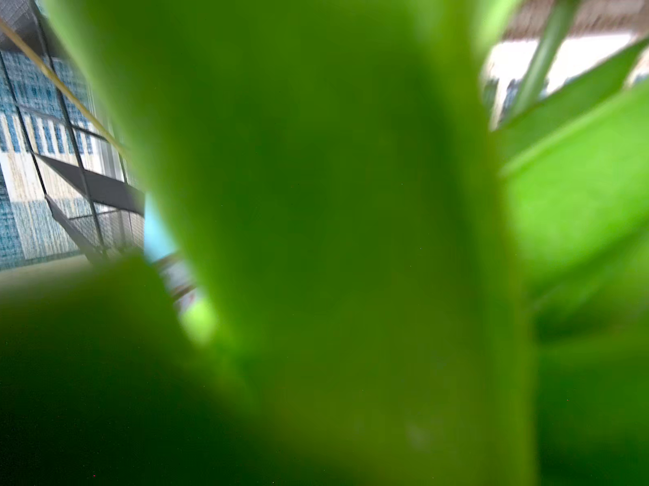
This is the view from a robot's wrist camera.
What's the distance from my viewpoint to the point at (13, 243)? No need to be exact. 55cm.
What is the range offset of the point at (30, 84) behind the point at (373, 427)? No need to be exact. 44cm.
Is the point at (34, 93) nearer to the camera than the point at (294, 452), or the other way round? The point at (294, 452).
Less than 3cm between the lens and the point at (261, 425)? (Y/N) N.
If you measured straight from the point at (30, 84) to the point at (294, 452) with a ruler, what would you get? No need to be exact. 75cm.
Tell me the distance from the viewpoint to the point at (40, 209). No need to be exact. 56cm.
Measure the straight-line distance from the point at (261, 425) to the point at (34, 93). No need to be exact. 74cm.
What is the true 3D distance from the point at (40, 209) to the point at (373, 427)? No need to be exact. 76cm.
